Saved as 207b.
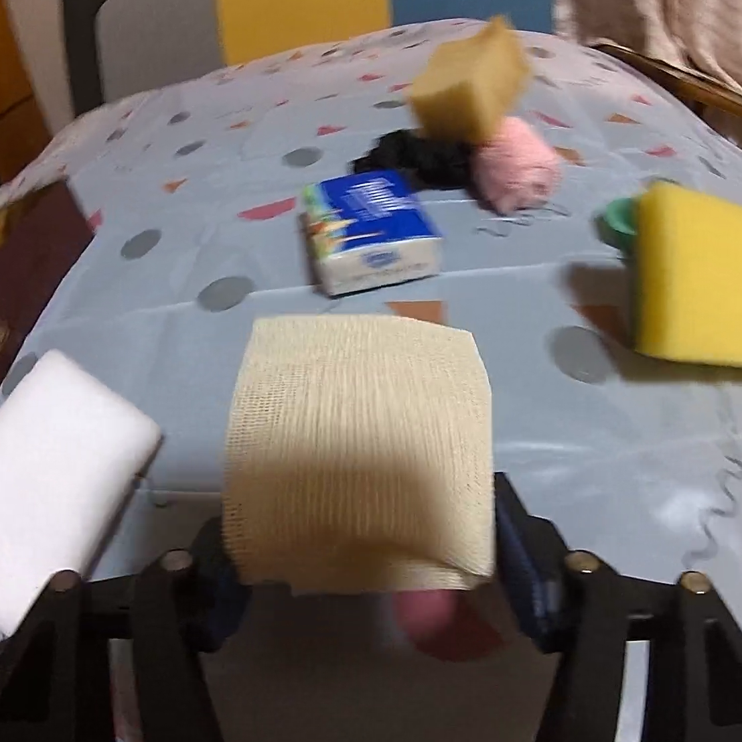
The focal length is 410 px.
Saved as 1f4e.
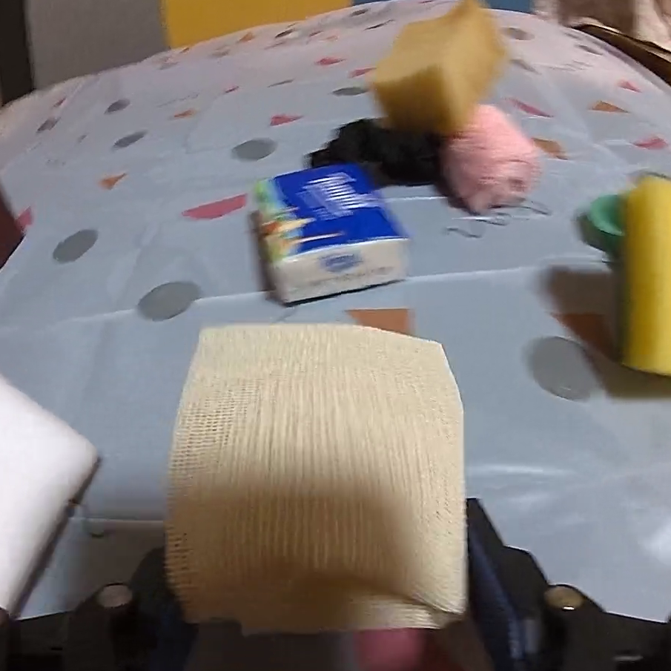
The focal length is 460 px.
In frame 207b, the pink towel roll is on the right.
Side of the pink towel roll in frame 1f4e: right.
